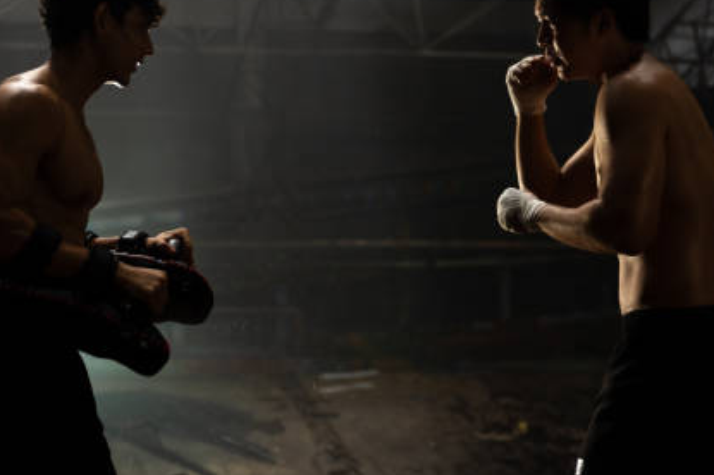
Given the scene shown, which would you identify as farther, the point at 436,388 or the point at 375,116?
the point at 375,116

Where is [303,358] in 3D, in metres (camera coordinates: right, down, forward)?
(-0.52, 1.17, 9.58)

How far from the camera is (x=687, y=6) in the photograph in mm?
12325

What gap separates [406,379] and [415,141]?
581 centimetres

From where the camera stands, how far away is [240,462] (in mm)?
7198

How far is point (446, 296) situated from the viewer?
13707mm

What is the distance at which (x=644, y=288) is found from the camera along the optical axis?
255cm

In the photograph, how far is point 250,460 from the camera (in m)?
7.25

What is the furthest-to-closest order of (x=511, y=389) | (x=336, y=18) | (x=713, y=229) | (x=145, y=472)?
(x=336, y=18), (x=511, y=389), (x=145, y=472), (x=713, y=229)

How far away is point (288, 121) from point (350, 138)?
941mm

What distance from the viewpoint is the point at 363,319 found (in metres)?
13.0

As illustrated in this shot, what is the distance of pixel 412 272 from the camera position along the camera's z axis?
1293 centimetres

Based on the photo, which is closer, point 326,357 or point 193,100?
point 326,357

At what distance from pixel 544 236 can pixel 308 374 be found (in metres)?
3.63

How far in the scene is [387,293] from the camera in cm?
1323

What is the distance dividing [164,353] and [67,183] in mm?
523

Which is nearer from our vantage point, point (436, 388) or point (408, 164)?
point (436, 388)

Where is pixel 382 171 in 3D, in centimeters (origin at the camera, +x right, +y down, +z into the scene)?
(33, -86, 1282)

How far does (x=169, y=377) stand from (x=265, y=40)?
4734 mm

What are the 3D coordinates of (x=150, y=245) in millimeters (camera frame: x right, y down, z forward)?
(-594, 23, 2806)

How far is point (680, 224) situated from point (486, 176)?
9.94 meters

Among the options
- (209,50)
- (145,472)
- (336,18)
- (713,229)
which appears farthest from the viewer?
(336,18)

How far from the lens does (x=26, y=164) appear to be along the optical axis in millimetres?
2425
